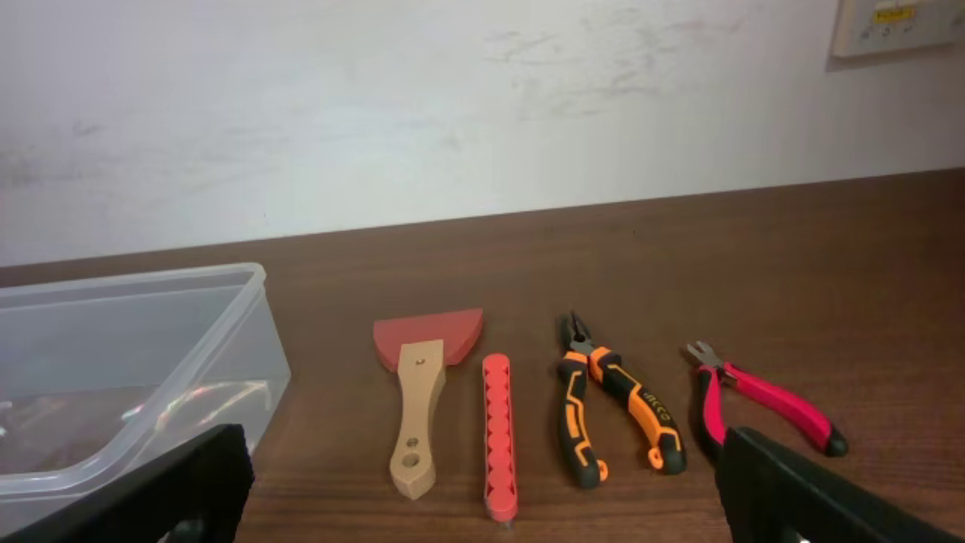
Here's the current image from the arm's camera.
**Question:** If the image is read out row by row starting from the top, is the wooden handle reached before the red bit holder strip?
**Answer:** Yes.

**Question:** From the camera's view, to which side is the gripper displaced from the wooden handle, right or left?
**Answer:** Right.

